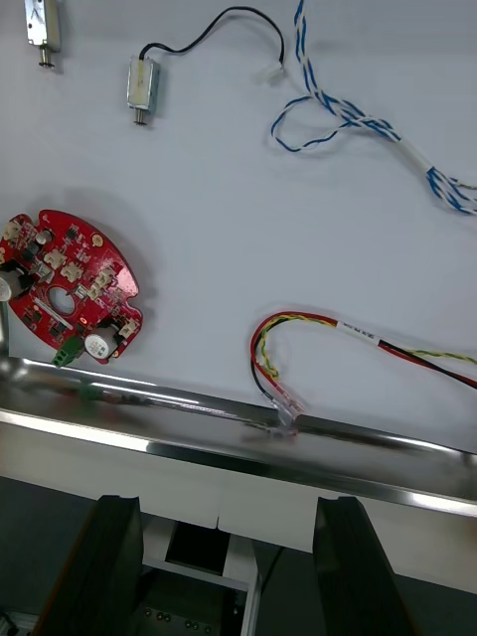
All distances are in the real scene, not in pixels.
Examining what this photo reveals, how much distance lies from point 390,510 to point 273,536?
0.271 feet

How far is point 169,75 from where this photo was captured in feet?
0.599

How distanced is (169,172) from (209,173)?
2.1cm

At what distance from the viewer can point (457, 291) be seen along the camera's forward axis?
0.195 metres

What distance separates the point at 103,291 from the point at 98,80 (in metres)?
0.104

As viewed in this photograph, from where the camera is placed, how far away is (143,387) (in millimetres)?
245

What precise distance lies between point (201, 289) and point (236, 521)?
0.174m

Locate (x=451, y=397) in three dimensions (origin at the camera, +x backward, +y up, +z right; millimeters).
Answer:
(-215, -44, 122)

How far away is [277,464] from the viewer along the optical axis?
0.215 m

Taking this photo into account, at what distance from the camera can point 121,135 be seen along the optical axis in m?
0.196

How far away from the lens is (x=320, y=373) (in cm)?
22.3

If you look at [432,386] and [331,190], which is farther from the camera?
[432,386]

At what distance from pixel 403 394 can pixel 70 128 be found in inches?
8.97

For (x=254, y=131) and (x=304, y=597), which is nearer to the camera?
(x=254, y=131)

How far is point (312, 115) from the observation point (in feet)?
0.588

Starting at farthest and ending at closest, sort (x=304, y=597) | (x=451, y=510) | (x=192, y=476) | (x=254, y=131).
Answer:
1. (x=304, y=597)
2. (x=192, y=476)
3. (x=451, y=510)
4. (x=254, y=131)

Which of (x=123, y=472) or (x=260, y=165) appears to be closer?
(x=260, y=165)

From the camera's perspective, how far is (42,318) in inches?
9.29

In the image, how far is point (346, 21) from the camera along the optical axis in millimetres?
165

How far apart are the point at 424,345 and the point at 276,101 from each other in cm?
14.3

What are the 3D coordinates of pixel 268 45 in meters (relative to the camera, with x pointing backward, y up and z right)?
(-0.172, 0.121, 0.017)

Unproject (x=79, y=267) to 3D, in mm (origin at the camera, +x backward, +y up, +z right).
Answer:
(-209, 27, -81)

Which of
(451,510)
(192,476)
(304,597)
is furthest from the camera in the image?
(304,597)
